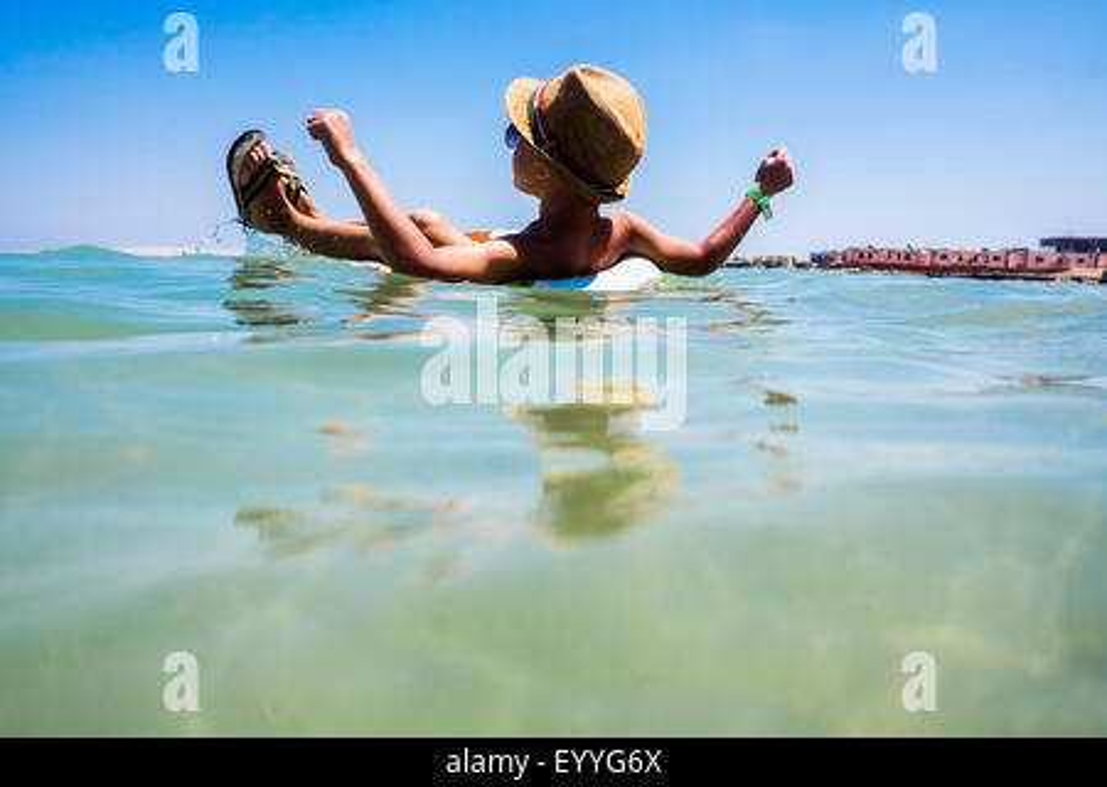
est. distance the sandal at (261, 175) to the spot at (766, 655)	4.5 feet
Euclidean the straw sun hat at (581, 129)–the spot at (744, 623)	3.5 feet
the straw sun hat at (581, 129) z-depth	5.0 feet
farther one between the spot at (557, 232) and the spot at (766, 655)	the spot at (557, 232)
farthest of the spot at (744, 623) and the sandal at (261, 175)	the sandal at (261, 175)
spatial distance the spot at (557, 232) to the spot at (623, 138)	0.8 feet
